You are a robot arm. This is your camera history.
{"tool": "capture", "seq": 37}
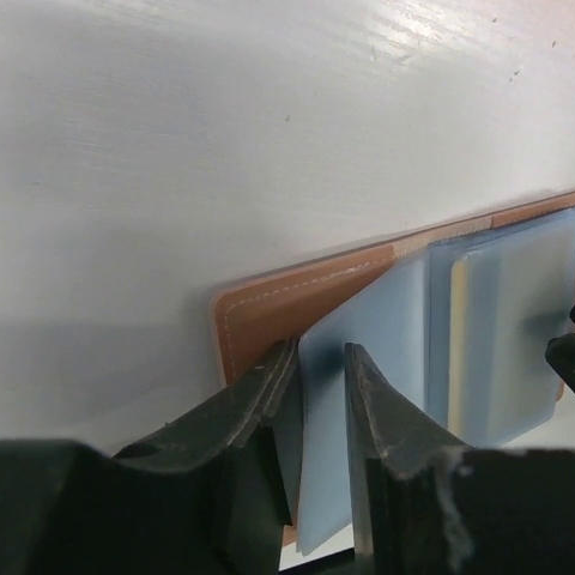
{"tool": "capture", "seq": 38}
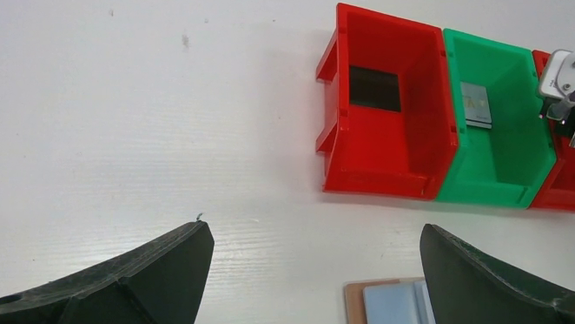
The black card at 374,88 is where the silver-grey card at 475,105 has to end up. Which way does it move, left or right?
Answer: left
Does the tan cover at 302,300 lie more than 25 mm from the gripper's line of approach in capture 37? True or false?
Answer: false
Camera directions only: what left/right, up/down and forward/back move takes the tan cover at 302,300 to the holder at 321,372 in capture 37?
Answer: right by 6 mm, down by 21 mm and back by 1 mm
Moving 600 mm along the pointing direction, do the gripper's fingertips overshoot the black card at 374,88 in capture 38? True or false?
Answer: true
